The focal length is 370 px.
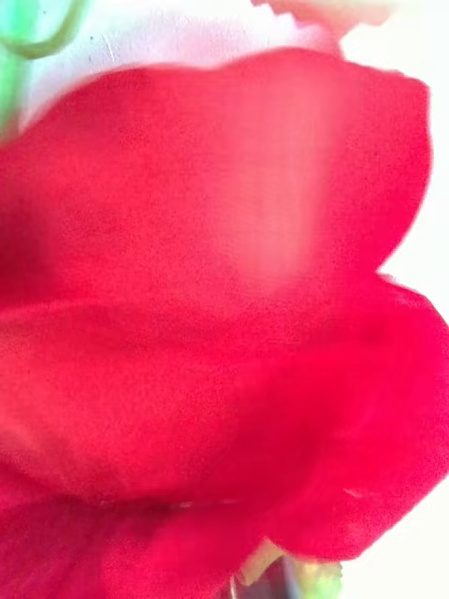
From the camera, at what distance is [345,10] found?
0.075 meters

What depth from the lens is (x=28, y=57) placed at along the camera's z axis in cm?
8.4

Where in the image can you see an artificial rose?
(215,308)

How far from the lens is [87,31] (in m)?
0.083

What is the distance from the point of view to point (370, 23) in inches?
2.93

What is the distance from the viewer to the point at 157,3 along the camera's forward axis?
3.14 inches

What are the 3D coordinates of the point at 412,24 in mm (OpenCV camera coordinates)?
(39, -56, 73)

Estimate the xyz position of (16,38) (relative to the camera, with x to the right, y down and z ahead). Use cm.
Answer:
(-4.7, -6.0, 8.3)

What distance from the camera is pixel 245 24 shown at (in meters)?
0.078

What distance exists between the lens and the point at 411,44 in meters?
0.074

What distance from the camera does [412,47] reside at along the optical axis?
0.243 ft
